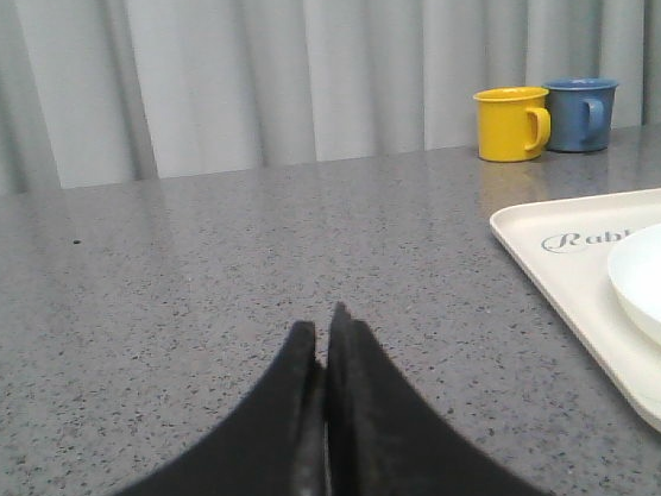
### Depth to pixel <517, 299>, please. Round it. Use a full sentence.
From where the picture was taken, pixel <517, 299> is about 34 centimetres away.

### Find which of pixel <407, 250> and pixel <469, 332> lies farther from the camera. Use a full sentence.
Between pixel <407, 250> and pixel <469, 332>, the one lying at greater depth is pixel <407, 250>.

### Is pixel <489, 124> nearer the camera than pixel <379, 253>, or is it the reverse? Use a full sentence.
Comparing pixel <489, 124> and pixel <379, 253>, the smaller distance from the camera belongs to pixel <379, 253>.

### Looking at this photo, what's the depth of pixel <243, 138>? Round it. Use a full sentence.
From the viewpoint of this photo, pixel <243, 138> is 70 centimetres away.

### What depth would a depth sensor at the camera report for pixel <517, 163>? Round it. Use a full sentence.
Pixel <517, 163> sits 61 centimetres from the camera.

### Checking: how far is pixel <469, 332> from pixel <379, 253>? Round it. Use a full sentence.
The vector from pixel <469, 332> to pixel <379, 253> has a length of 12 centimetres.

